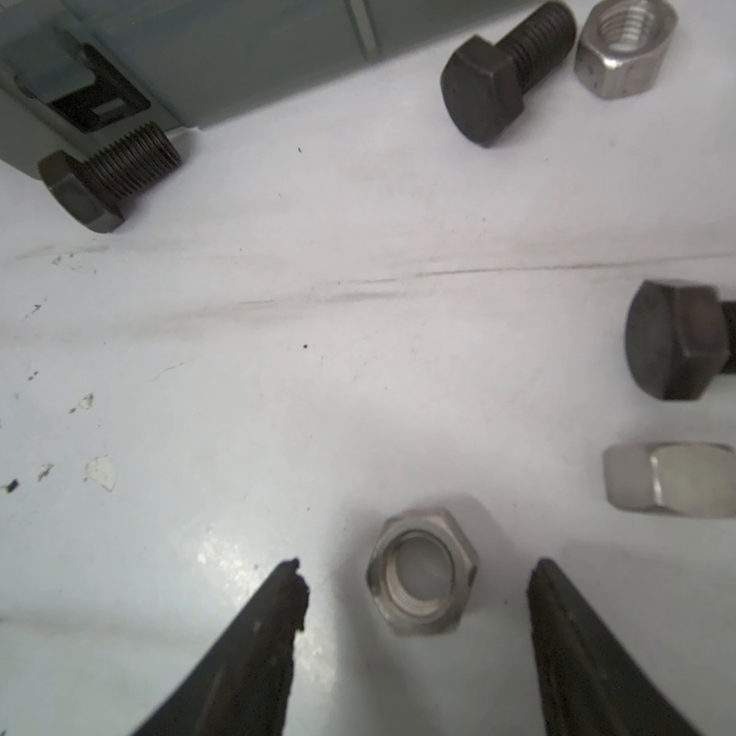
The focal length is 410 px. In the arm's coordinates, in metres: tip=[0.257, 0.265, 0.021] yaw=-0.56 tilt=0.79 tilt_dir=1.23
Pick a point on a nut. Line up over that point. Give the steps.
Nut: pixel (416, 614)
Going straight down, the gripper lands at: (414, 574)
Gap right in the image: about 0.001 m
Gap up in the image: about -0.006 m
Image right, in the arm's axes = (cos(yaw), sin(yaw)) = (cos(-0.56), sin(-0.56)) = (0.847, -0.531)
Image up, in the arm's axes = (-sin(yaw), cos(yaw)) = (0.531, 0.847)
Move = gap right * image right + gap up * image up = 0.001 * (0.847, -0.531) + (-0.006) * (0.531, 0.847) = (-0.002, -0.006) m
Target = tip + move = (0.257, 0.265) + (-0.002, -0.006) = (0.255, 0.259) m
Distance to move = sqrt((-0.002)^2 + (-0.006)^2) = 0.006 m
Lined up already (within 0.02 m)? 0.006 < 0.02, so yes
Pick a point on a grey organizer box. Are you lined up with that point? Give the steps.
Grey organizer box: pixel (40, 78)
Going straight down, the gripper lands at: (414, 574)
Gap right in the image: about -0.109 m
Gap up in the image: about 0.134 m
Image right, in the arm's axes = (cos(yaw), sin(yaw)) = (cos(-0.56), sin(-0.56)) = (0.847, -0.531)
Image up, in the arm's axes = (-sin(yaw), cos(yaw)) = (0.531, 0.847)
Move = gap right * image right + gap up * image up = -0.109 * (0.847, -0.531) + 0.134 * (0.531, 0.847) = (-0.021, 0.171) m
Target = tip + move = (0.257, 0.265) + (-0.021, 0.171) = (0.236, 0.436) m
Distance to move = sqrt((-0.021)^2 + 0.171^2) = 0.172 m
Lined up (within 0.02 m)? 0.172 >= 0.02, so no
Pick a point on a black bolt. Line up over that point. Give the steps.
Black bolt: pixel (490, 75)
Going straight down, the gripper lands at: (414, 574)
Gap right in the image: about 0.027 m
Gap up in the image: about 0.117 m
Image right, in the arm's axes = (cos(yaw), sin(yaw)) = (cos(-0.56), sin(-0.56)) = (0.847, -0.531)
Image up, in the arm's axes = (-sin(yaw), cos(yaw)) = (0.531, 0.847)
Move = gap right * image right + gap up * image up = 0.027 * (0.847, -0.531) + 0.117 * (0.531, 0.847) = (0.085, 0.085) m
Target = tip + move = (0.257, 0.265) + (0.085, 0.085) = (0.342, 0.350) m
Distance to move = sqrt(0.085^2 + 0.085^2) = 0.120 m
Lined up already (within 0.02 m)? 0.120 >= 0.02, so no
